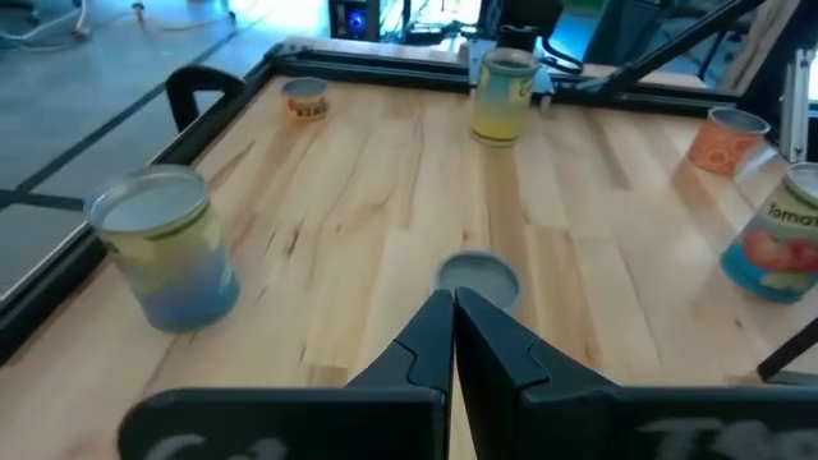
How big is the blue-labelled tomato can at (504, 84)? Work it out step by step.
Real span ≈ 11.0 cm
Edge pixels: (493, 144), (512, 49)
Apparent span = sqrt((512 - 493)^2 + (144 - 49)^2) = 97 px
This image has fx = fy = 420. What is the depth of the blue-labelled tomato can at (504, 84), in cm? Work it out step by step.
Depth = focal length * real span / apparent span = 420 * 11.0 / 97 = 47.6 cm
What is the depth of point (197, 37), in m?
3.013
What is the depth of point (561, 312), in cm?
33.2
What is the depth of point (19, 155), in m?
1.826
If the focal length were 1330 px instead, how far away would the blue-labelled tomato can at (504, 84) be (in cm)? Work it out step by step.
Depth = focal length * real span / apparent span = 1330 * 11.0 / 97 = 150.8 cm
